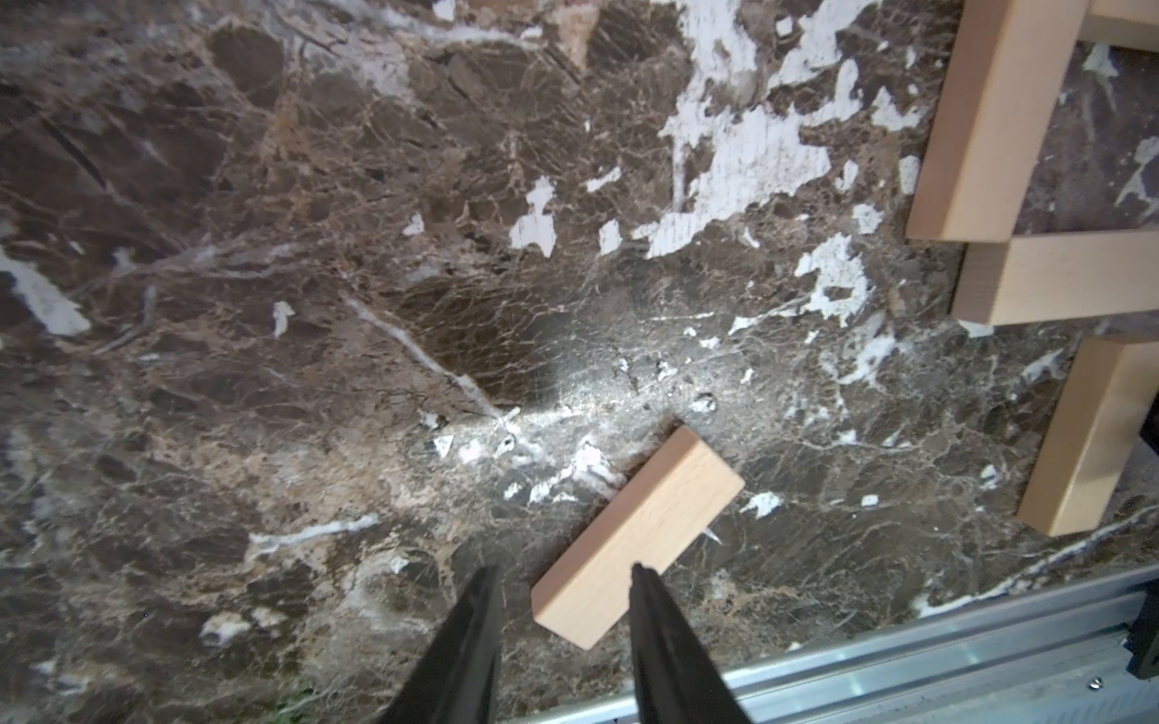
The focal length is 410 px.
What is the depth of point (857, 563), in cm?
19.6
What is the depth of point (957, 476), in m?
0.19
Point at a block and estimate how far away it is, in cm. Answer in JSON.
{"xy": [686, 484], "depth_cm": 14.7}
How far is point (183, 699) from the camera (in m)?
0.15
